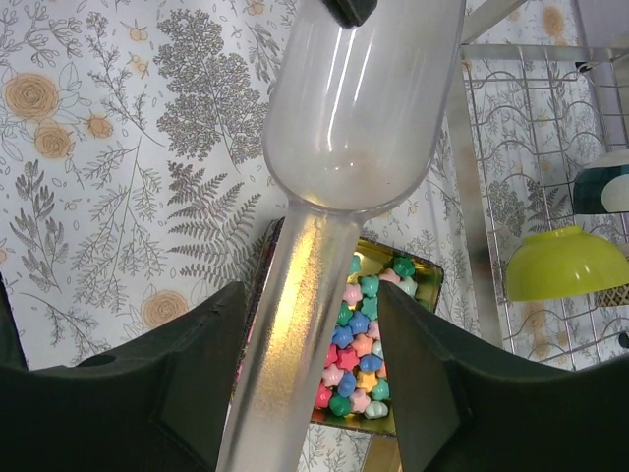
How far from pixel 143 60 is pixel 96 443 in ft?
1.229

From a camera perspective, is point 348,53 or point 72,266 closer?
point 348,53

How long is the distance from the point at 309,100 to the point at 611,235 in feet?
1.745

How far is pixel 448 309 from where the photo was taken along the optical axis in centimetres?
43.8

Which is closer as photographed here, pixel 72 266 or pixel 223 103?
pixel 72 266

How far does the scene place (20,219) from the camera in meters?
0.317

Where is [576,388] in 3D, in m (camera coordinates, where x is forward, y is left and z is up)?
(0.041, -0.028, -0.016)

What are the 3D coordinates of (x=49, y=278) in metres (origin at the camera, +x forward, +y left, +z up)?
(0.322, 0.223, -0.032)

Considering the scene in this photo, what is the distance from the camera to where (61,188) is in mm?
327

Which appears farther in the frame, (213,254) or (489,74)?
(489,74)

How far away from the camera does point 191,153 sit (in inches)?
14.16

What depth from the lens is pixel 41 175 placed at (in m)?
0.322

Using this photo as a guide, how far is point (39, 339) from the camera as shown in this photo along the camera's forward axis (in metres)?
0.318

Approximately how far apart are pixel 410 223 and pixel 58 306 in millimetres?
346

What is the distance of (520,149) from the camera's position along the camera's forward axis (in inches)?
18.81

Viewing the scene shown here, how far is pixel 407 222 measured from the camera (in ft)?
1.397

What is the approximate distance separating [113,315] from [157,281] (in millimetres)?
46

